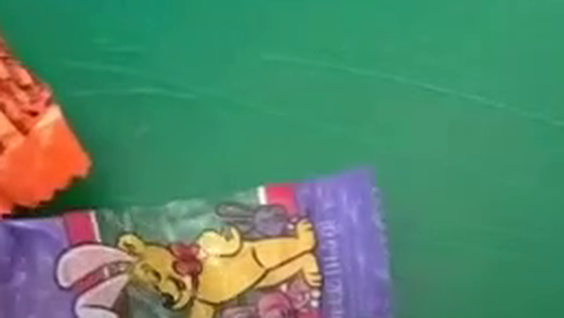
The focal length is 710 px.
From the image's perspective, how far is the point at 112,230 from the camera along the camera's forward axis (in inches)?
3.87

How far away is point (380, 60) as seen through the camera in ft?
0.37

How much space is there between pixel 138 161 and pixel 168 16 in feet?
0.08

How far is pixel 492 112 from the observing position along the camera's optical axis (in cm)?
11.1

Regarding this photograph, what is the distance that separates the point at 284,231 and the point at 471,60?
1.59 inches

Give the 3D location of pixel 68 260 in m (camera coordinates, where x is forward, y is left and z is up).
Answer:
(0.098, 0.031, -0.014)

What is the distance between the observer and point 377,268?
101 millimetres

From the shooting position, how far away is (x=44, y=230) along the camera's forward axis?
0.10 meters

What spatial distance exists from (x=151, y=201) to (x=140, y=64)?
2.3cm

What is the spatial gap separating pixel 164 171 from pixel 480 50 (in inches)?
2.04

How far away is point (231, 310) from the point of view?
9.7 centimetres

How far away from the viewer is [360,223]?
0.10m

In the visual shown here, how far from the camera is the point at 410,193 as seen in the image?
4.18 inches

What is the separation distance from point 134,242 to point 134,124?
21mm

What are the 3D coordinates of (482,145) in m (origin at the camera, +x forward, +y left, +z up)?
(0.109, -0.029, 0.002)

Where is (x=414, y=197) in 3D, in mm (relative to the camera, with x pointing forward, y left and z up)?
(106, -19, -6)

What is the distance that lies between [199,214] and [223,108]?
20 mm

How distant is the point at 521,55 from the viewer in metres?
0.11
